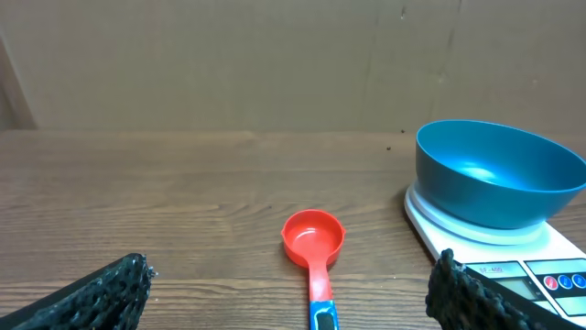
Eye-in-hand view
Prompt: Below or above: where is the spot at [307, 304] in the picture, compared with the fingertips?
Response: Below

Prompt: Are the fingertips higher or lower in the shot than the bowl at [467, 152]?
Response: Lower

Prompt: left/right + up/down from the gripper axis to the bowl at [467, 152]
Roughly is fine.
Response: 237 millimetres to the right, 90 millimetres down

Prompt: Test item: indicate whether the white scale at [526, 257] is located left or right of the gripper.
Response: Right

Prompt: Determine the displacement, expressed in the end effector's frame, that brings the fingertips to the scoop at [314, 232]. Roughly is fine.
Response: 24 millimetres to the right, 145 millimetres down, 200 millimetres forward

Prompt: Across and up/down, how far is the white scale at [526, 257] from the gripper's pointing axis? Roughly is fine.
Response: 235 millimetres to the right, 142 millimetres down

